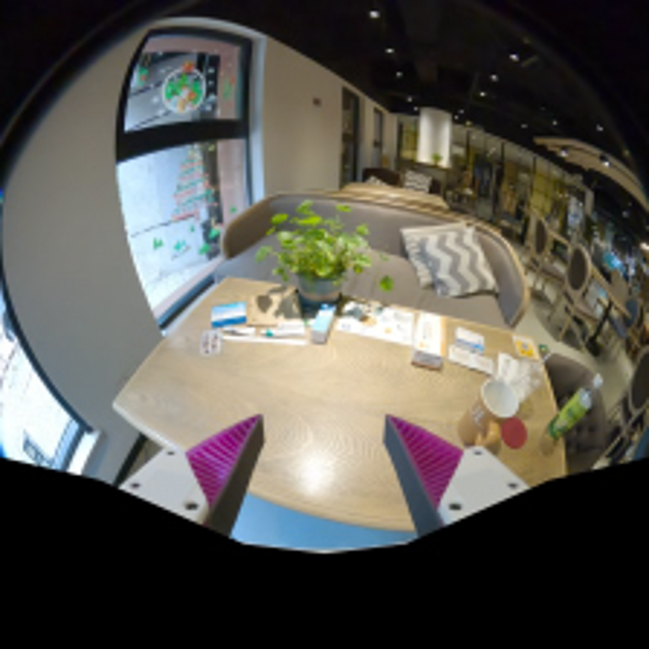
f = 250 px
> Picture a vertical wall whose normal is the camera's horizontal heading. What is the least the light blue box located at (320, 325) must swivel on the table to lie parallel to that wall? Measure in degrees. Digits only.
78
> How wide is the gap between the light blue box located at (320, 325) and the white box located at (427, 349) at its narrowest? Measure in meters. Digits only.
0.21
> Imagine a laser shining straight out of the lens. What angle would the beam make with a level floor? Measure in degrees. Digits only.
40
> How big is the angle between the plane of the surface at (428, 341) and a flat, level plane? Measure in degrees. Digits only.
1
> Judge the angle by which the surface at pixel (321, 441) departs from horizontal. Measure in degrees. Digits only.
0
